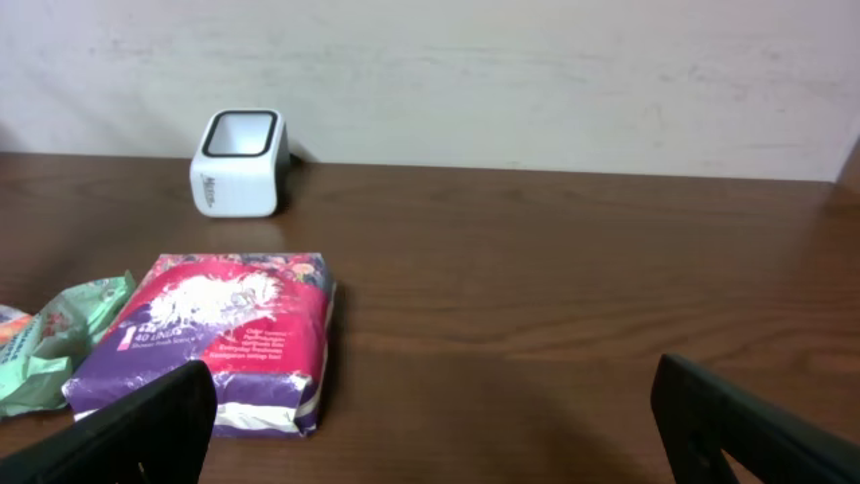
To touch the teal packet at pixel (43, 354), would the camera have to travel farther than the white barcode scanner is from it?
(A) yes
(B) no
Answer: (B)
If you pan a magnifier downward starting at the photo's top edge, which of the white barcode scanner or the teal packet at pixel (43, 354) does it pass over first?
(A) the white barcode scanner
(B) the teal packet
Answer: (A)
Turn the picture upside down. Is the teal packet at pixel (43, 354) now to the left or right of the white barcode scanner?
(A) right
(B) left
Answer: (A)
To shift a zoomed-in viewing window from the teal packet at pixel (43, 354) over to the white barcode scanner, would the window move right or left?
(A) left
(B) right
Answer: (B)
If your eyes travel down the frame, which of the white barcode scanner or the teal packet at pixel (43, 354) is the final one they meet?
(A) the white barcode scanner
(B) the teal packet
Answer: (B)
If an ultrasonic sensor beside the lens pinged both, which echo would return last: the white barcode scanner or the teal packet at pixel (43, 354)?
(A) the white barcode scanner
(B) the teal packet
Answer: (A)
